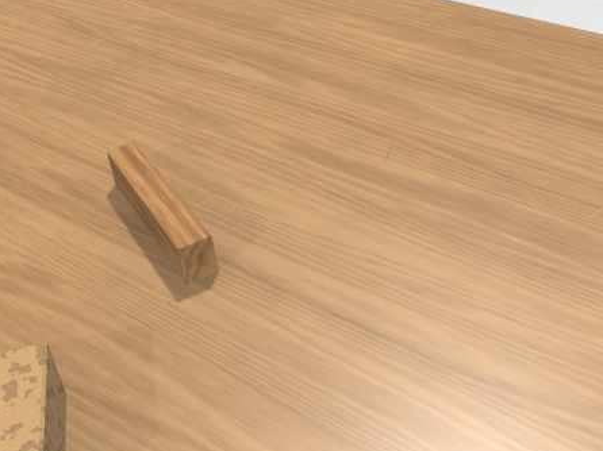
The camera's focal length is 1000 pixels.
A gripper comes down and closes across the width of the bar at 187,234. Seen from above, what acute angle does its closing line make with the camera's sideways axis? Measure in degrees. 23
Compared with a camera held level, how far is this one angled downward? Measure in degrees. 37
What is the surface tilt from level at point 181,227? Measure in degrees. 0
